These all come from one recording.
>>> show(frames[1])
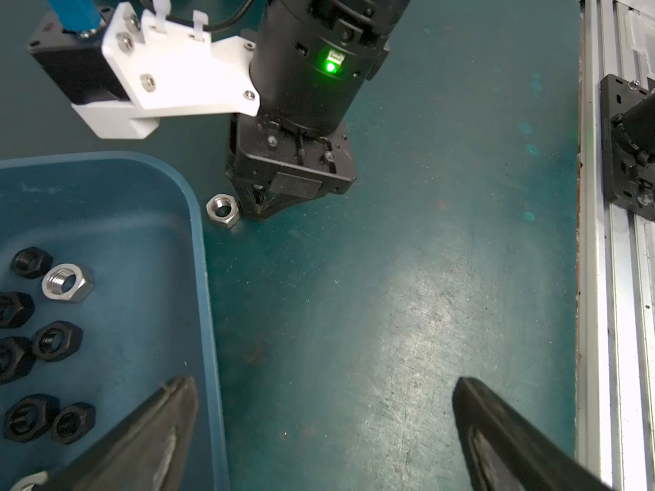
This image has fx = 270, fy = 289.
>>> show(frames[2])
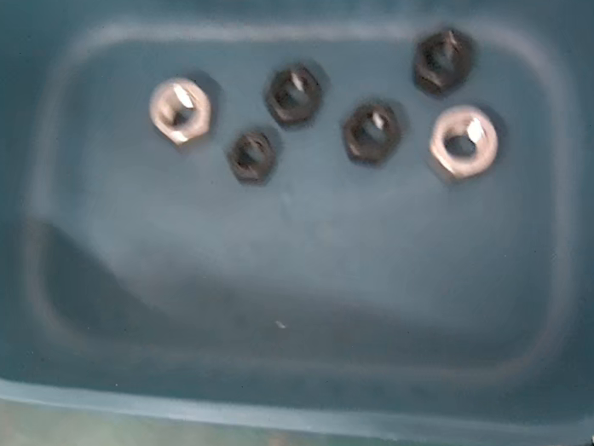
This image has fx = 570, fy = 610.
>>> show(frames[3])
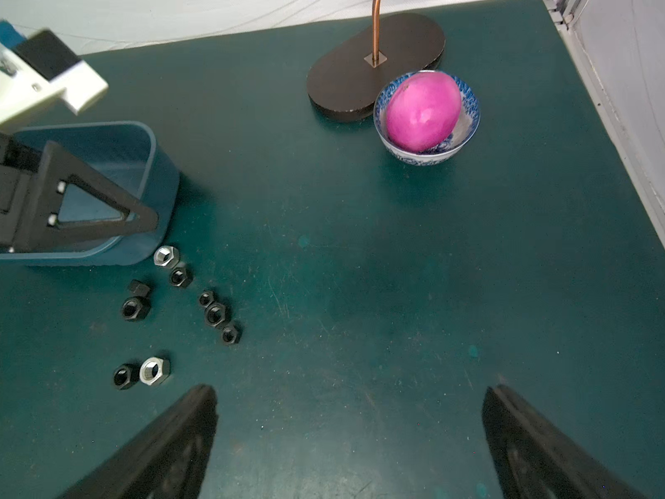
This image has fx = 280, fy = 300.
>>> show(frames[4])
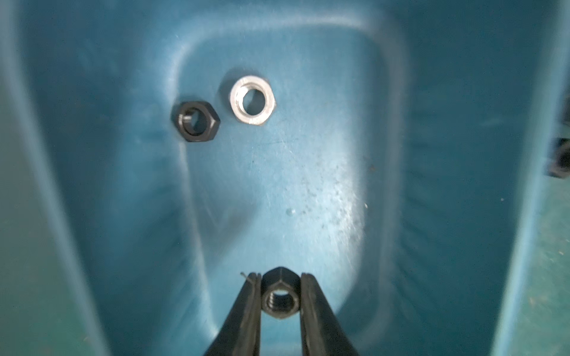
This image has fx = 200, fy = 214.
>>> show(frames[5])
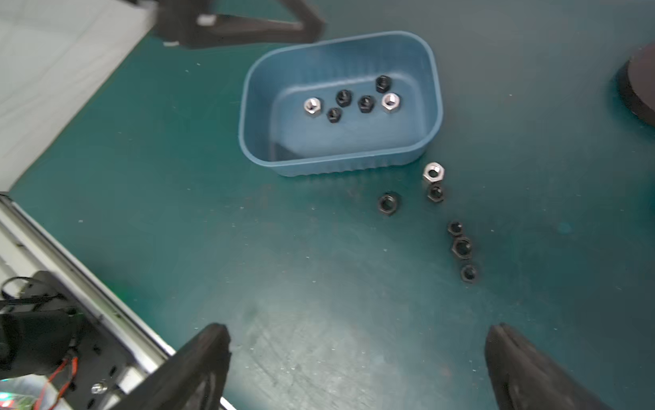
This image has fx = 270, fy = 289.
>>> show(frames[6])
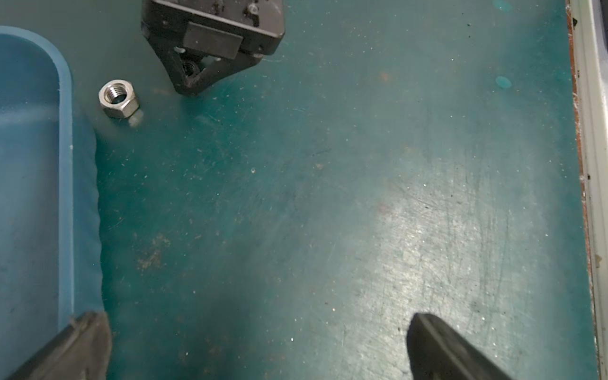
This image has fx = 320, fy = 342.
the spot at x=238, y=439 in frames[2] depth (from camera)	22.3cm
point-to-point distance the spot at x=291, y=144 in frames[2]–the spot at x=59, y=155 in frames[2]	9.6cm
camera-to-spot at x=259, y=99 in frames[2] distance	24.1cm
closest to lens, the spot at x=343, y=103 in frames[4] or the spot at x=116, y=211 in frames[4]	the spot at x=116, y=211 in frames[4]
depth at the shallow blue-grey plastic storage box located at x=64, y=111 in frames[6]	13.6cm
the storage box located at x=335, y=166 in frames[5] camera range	34.3cm
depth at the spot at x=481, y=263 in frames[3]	30.3cm
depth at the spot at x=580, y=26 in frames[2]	21.9cm
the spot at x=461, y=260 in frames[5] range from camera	30.7cm
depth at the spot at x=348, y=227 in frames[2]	23.4cm
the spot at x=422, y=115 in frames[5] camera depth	36.8cm
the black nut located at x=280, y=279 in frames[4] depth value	8.9cm
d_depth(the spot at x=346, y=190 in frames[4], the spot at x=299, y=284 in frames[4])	4.0cm
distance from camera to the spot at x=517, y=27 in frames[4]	6.4cm
